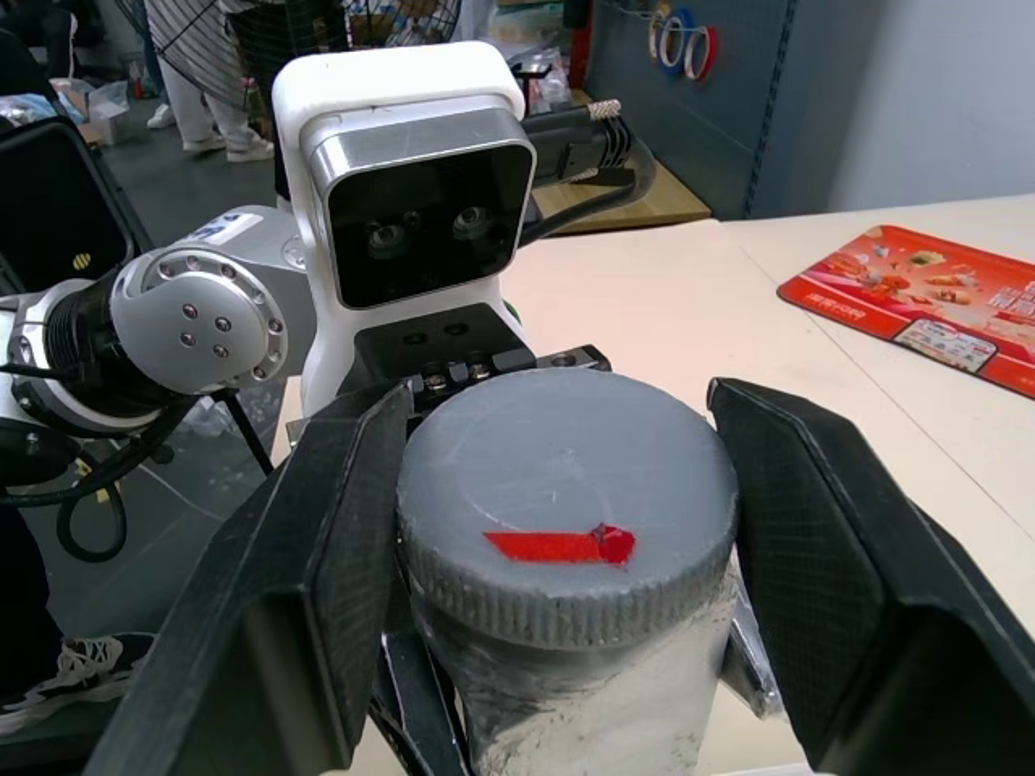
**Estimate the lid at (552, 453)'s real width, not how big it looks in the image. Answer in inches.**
Maybe 1.7 inches.

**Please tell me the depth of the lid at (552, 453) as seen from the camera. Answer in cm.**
8.9 centimeters, roughly.

